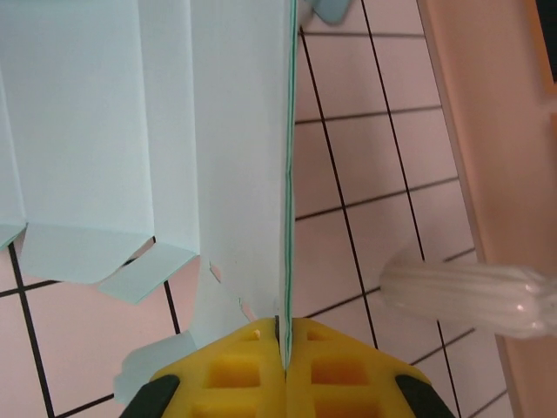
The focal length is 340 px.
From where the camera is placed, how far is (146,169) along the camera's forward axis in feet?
0.706

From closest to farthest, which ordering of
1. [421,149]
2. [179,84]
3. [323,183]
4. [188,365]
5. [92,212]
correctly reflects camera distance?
1. [188,365]
2. [179,84]
3. [92,212]
4. [323,183]
5. [421,149]

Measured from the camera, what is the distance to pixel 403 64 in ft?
1.454

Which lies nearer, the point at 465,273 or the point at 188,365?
the point at 188,365

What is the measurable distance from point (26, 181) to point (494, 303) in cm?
35.1

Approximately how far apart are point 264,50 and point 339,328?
326mm

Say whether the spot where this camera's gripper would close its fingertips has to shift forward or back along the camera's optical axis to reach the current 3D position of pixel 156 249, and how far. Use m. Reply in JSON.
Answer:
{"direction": "forward", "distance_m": 0.132}

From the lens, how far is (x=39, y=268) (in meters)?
0.212

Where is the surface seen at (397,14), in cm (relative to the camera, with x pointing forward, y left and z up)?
(44.8, -15.6, 26.1)

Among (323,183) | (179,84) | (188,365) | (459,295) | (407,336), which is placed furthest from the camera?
(407,336)

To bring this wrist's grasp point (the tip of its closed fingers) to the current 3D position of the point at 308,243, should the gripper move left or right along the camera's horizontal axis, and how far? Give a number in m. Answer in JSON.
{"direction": "right", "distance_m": 0.029}

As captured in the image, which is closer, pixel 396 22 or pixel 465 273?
pixel 465 273

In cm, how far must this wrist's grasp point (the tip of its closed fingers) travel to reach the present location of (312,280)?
26.8

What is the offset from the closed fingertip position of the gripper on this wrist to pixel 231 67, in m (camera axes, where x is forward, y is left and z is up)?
(0.032, 0.019, 0.088)

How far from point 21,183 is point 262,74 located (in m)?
0.207

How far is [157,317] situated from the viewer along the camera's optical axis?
0.951 feet

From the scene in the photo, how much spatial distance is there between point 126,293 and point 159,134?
95 mm

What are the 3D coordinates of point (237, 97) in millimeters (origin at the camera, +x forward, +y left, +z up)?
(120, 14, 40)

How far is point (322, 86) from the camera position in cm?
38.6

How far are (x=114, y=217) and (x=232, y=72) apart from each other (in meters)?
0.146

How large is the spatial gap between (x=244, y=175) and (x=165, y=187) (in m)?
0.112

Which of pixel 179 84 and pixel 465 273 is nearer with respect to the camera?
pixel 179 84

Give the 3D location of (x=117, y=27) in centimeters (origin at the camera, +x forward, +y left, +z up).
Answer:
(19.3, 9.1, 10.5)

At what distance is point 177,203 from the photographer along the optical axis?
216 millimetres

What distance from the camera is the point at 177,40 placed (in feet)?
0.608

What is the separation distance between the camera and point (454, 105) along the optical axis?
47.4cm

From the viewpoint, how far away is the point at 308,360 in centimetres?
6.8
